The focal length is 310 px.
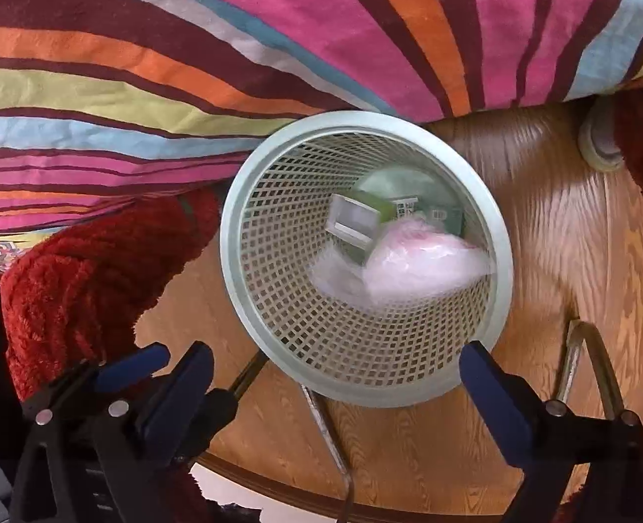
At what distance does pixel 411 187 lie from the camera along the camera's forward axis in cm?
39.9

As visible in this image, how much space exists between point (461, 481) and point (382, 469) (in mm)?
199

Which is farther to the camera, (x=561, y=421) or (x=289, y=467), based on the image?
(x=289, y=467)

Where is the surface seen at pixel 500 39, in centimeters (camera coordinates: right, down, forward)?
(7.8, -9.9, 9.1)

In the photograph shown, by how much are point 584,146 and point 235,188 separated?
1.366 ft

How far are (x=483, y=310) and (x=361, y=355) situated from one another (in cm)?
15.0

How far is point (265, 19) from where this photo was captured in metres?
0.077

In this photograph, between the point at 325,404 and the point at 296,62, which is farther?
the point at 325,404

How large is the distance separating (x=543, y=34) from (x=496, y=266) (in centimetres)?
14.3

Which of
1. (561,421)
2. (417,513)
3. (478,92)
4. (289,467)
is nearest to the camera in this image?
(561,421)

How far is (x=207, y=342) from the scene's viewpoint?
0.740 m

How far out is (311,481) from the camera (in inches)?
30.65

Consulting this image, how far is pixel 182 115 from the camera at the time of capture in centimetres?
13.7

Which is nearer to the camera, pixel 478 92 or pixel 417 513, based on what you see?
pixel 478 92

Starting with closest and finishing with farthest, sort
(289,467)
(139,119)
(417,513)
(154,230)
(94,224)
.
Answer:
(139,119)
(94,224)
(154,230)
(417,513)
(289,467)

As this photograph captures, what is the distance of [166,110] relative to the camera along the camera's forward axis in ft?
0.419

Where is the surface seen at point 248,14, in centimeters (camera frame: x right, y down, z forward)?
(-2.5, -8.0, 7.3)

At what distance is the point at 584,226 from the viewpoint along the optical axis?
0.302 m

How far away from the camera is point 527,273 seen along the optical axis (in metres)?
0.362

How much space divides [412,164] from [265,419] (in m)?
0.733

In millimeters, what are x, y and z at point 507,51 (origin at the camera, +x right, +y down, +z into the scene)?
(90, -104, 102)

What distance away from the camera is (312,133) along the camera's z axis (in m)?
0.212

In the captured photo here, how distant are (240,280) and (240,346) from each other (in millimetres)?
441
